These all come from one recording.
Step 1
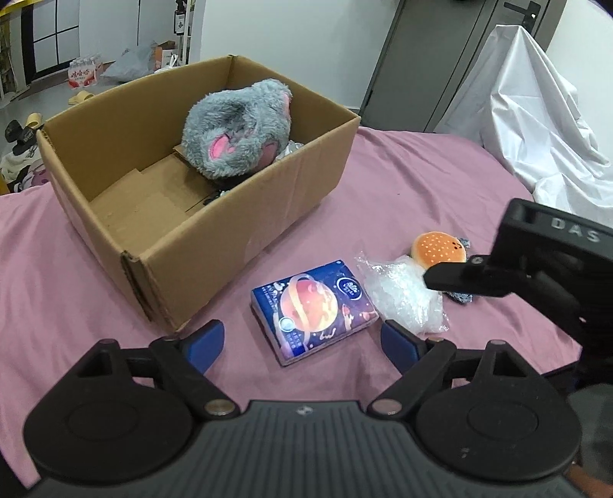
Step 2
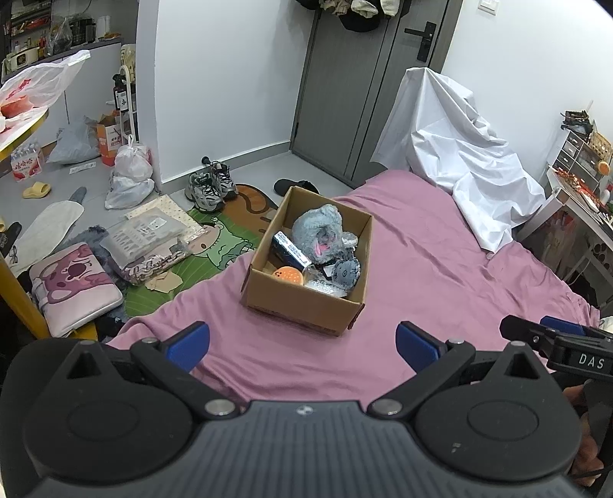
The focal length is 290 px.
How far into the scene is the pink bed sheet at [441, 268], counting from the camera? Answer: around 52.5 cm
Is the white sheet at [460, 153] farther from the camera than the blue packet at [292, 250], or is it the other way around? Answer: the white sheet
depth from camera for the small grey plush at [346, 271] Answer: around 40.9 cm
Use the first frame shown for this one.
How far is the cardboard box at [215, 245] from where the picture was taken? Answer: around 13.0 cm
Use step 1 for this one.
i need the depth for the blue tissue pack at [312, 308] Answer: around 16.8 cm
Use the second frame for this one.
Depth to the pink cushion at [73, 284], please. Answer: around 68.6 cm
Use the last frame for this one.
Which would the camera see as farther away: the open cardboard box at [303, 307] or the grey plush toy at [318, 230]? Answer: the grey plush toy
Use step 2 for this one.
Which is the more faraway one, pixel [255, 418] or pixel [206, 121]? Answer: pixel [206, 121]
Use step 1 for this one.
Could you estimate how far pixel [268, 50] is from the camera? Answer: around 93.7 cm
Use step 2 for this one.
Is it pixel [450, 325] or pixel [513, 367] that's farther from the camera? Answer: pixel [450, 325]
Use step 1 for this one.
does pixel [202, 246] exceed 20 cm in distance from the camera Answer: no
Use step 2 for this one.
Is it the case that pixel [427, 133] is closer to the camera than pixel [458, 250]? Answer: no
